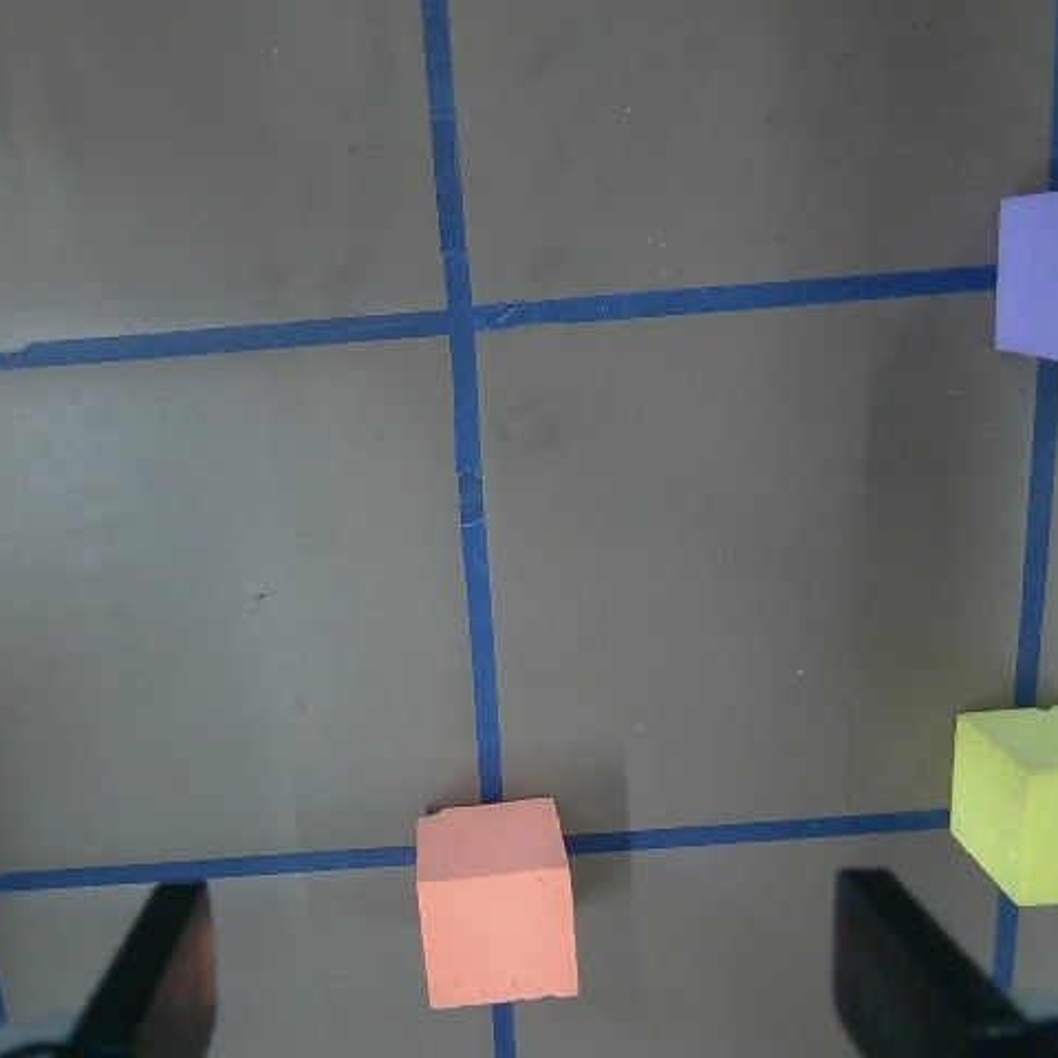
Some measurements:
Wider than 4 cm? I mean the block @ column 492, row 860.
=> Yes
